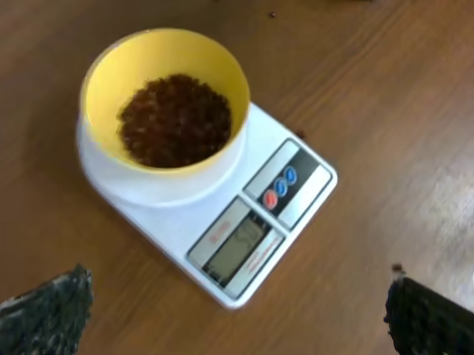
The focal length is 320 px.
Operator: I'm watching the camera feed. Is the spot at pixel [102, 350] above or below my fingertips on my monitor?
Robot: below
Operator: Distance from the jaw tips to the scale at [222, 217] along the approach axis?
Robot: about 6.2 inches
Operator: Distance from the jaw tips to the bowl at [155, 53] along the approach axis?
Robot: about 8.4 inches
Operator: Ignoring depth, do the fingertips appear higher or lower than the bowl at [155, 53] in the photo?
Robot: lower
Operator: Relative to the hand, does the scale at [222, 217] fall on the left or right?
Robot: left
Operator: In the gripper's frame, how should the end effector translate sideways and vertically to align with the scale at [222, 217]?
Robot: left by 0.7 inches; down by 3.0 inches
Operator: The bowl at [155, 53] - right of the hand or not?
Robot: nope
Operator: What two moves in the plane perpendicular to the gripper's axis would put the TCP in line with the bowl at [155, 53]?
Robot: left by 2.9 inches; up by 1.9 inches
